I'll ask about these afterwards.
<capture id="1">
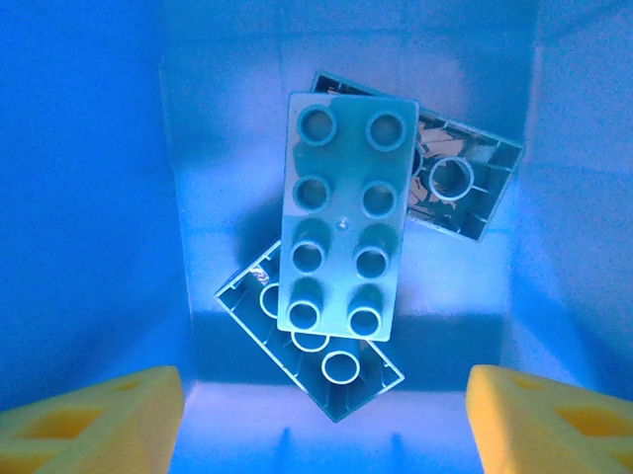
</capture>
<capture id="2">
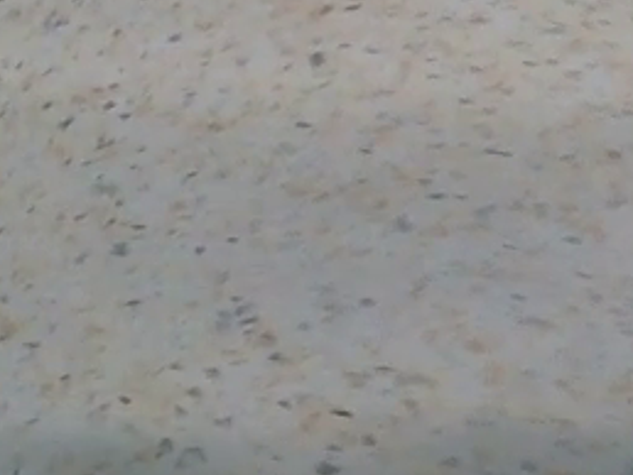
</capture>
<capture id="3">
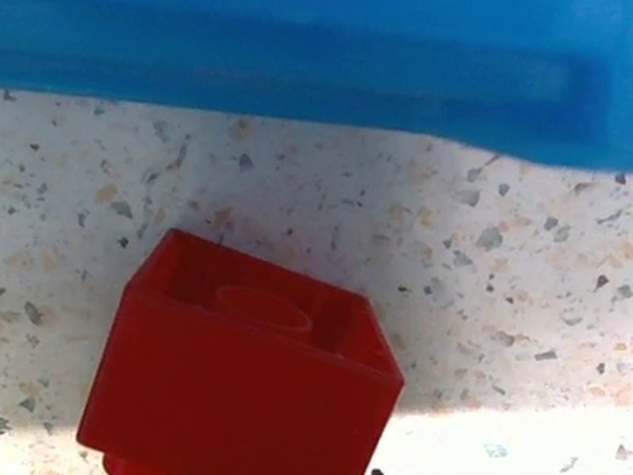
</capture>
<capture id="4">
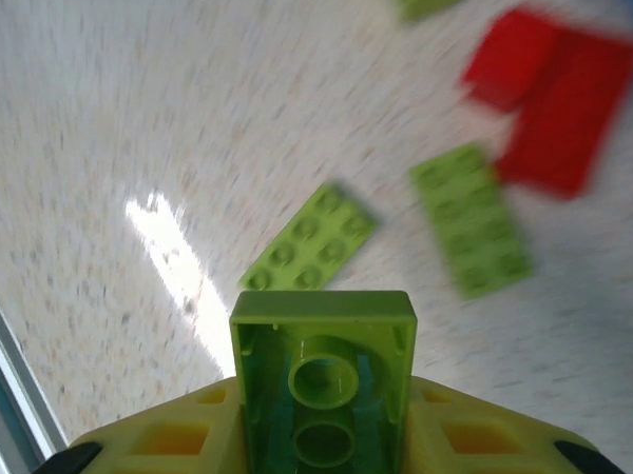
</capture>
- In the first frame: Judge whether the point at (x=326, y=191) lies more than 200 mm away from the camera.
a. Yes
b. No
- b
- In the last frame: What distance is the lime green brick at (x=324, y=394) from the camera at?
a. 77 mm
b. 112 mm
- a
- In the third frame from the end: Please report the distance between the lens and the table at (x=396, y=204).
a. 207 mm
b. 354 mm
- a
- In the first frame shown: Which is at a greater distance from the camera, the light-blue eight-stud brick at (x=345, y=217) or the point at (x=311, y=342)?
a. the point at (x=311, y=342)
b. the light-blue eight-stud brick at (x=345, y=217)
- a
